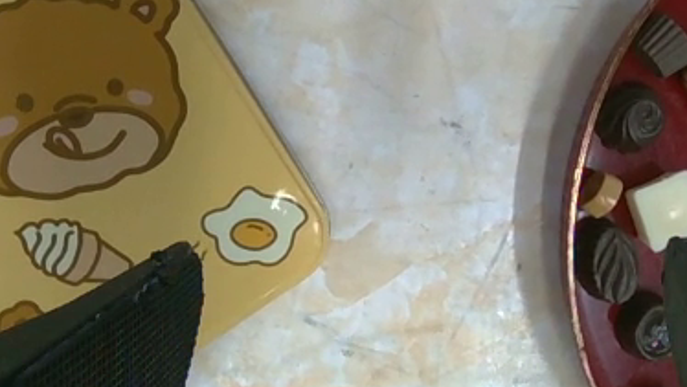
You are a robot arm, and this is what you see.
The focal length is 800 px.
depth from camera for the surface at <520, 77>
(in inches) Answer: 12.5 inches
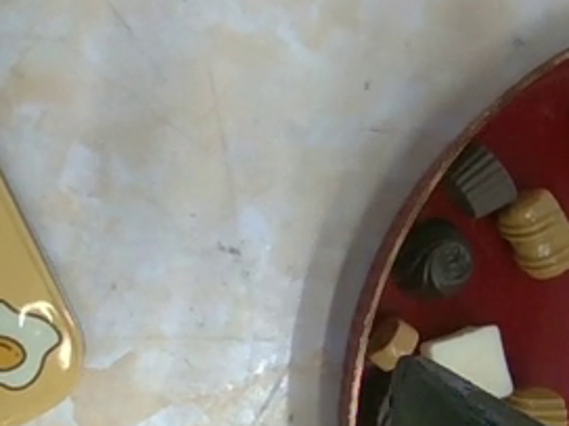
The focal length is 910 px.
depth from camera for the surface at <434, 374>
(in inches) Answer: 5.5 inches
